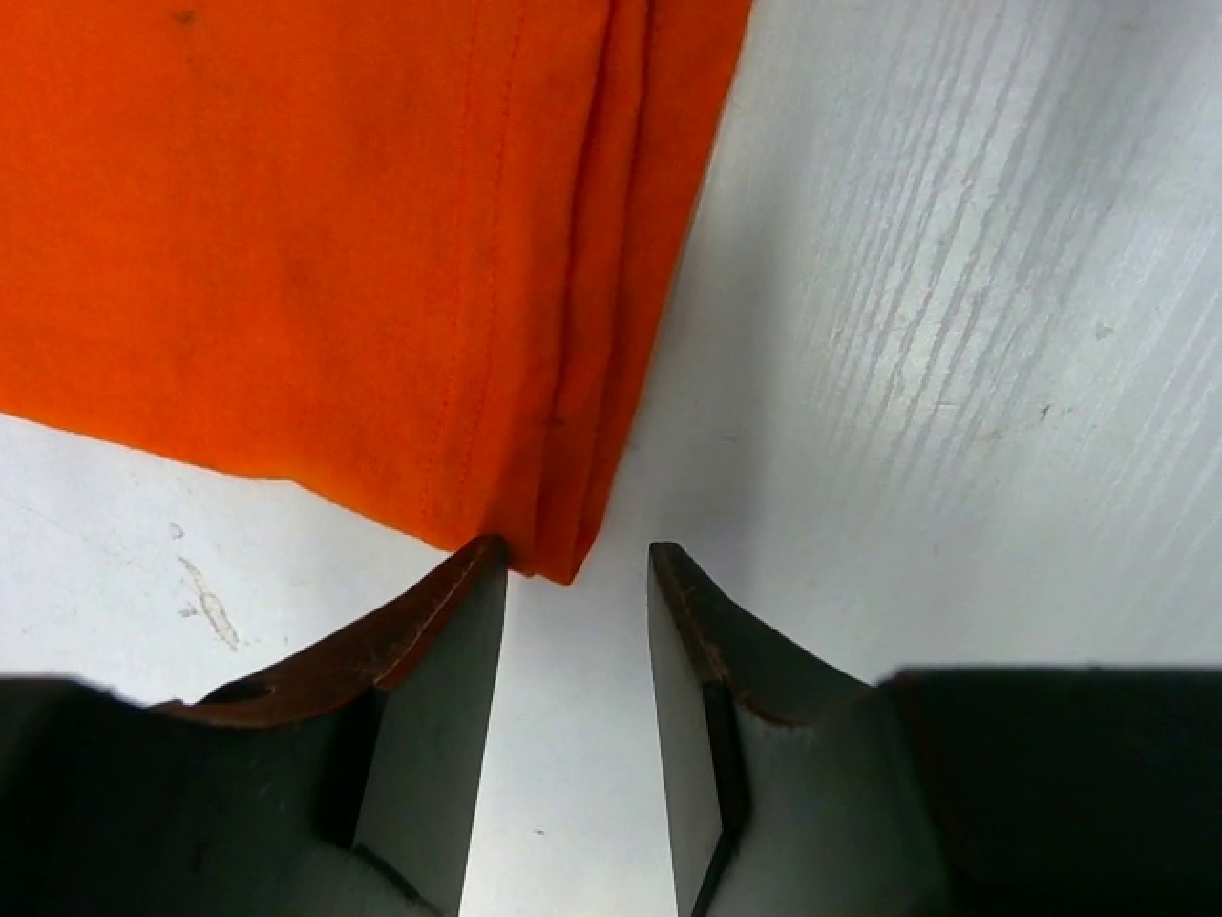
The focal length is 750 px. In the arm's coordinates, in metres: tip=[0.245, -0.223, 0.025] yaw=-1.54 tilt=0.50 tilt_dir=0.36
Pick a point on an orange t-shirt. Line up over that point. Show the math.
Orange t-shirt: at (344, 249)
Where the gripper would land: (580, 544)
Error right in the image ≈ -0.040 m
Error up in the image ≈ 0.058 m
Image right, in the arm's axes = (cos(yaw), sin(yaw)) = (cos(-1.54), sin(-1.54)) = (0.031, -1.000)
Image up, in the arm's axes = (-sin(yaw), cos(yaw)) = (1.000, 0.031)
Move = error right × image right + error up × image up = -0.040 × (0.031, -1.000) + 0.058 × (1.000, 0.031) = (0.057, 0.042) m
Goal = tip + move = (0.245, -0.223) + (0.057, 0.042) = (0.302, -0.181) m
Length of the move = √(0.057² + 0.042²) = 0.071 m
Lined up already (within 0.02 m)? 0.071 ≥ 0.02, so no
